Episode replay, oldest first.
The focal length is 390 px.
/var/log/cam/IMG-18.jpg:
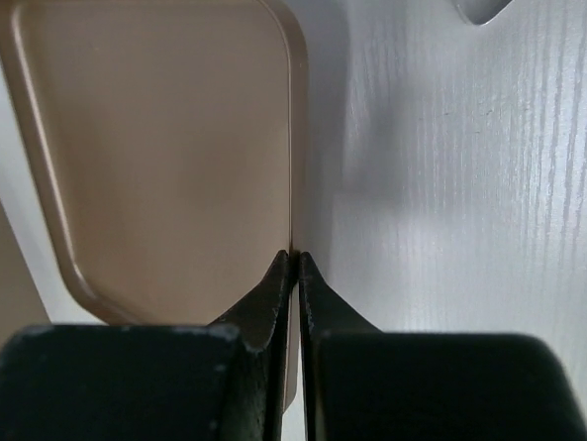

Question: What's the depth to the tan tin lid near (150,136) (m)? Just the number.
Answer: 0.196

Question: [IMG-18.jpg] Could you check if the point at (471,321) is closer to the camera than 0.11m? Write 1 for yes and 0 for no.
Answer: 0

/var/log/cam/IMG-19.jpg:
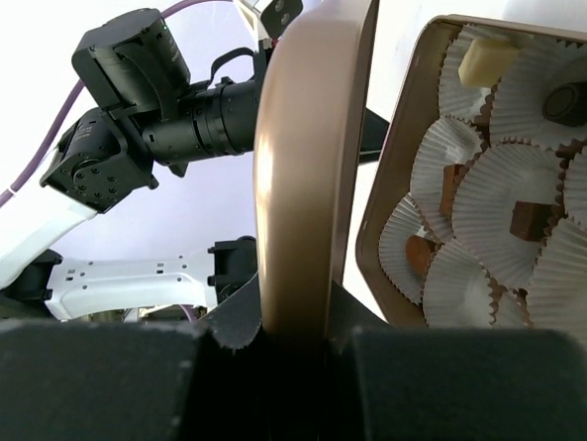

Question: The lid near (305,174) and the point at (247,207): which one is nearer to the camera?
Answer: lid near (305,174)

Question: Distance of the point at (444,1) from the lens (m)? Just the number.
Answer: 0.308

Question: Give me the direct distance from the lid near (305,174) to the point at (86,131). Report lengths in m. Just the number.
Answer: 0.319

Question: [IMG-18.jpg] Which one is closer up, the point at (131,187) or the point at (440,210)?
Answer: point at (440,210)

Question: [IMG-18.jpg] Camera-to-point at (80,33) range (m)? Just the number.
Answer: 0.190

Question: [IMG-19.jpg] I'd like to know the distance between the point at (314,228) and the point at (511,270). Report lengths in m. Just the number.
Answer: 0.175

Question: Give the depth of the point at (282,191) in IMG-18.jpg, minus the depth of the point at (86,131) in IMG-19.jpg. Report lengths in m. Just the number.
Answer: -0.145

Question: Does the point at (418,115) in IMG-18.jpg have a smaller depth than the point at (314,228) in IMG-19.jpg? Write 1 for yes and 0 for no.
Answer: 0

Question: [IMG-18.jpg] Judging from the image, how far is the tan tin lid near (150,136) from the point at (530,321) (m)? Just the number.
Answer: 0.197

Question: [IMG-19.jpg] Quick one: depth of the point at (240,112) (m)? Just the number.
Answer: 0.294

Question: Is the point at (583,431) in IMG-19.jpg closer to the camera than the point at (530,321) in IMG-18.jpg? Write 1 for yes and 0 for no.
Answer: 1

